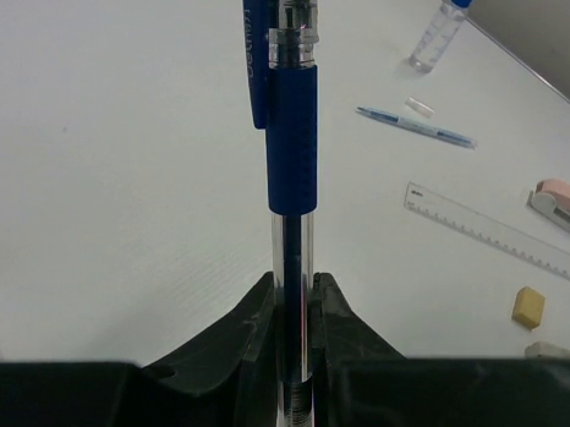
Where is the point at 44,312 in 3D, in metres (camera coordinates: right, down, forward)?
(-0.157, 0.065, 0.319)

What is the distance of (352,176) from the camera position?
45.9 centimetres

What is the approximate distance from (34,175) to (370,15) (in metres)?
0.46

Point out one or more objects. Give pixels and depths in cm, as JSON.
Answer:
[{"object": "blue gel pen", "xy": [290, 138], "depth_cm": 9.0}]

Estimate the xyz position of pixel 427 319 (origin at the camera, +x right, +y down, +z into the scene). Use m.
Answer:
(0.120, 0.089, 0.392)

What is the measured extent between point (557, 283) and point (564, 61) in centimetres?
43.4

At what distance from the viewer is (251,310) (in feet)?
0.36

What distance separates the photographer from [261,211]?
1.343 ft

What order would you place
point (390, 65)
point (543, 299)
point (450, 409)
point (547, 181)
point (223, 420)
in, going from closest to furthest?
1. point (450, 409)
2. point (223, 420)
3. point (543, 299)
4. point (547, 181)
5. point (390, 65)

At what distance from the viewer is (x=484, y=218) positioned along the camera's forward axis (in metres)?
0.48

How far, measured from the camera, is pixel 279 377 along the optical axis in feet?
0.40

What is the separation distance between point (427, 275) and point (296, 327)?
32.3 centimetres

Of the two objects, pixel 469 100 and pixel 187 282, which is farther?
pixel 469 100

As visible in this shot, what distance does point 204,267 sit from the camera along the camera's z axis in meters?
0.37

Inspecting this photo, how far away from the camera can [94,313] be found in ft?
1.07

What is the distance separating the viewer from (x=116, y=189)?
0.38 m

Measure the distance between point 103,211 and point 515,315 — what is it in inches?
14.16

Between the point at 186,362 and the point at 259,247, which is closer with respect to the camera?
the point at 186,362
